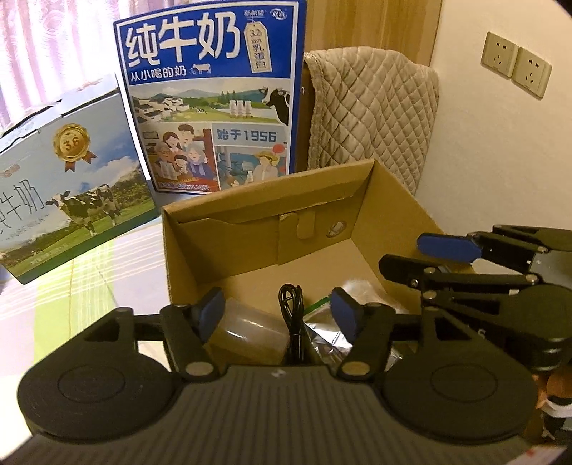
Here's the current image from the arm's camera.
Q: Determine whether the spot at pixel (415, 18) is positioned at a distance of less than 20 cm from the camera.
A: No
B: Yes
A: A
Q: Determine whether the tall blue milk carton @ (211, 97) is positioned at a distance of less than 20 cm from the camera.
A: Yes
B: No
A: B
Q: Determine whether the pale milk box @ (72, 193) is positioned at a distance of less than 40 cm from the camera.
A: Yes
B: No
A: A
